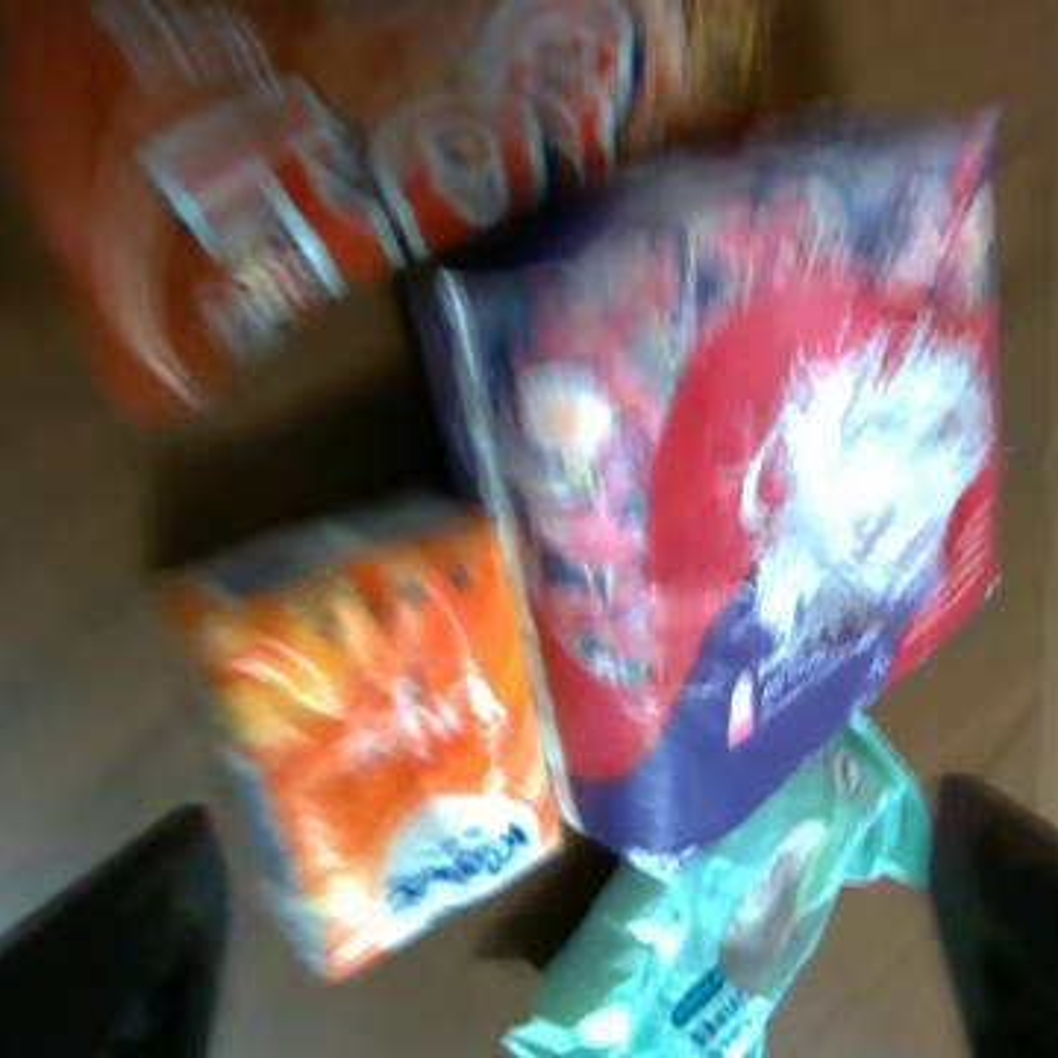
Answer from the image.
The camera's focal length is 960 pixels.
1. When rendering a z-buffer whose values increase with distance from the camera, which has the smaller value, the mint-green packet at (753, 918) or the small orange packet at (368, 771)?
the small orange packet
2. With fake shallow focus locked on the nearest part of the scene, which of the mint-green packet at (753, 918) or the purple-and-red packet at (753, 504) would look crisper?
the purple-and-red packet
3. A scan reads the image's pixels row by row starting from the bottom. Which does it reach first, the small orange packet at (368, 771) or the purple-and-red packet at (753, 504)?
the small orange packet
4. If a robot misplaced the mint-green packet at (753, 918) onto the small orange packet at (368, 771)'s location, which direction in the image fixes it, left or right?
right
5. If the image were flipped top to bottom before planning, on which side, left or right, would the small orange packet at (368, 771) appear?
left
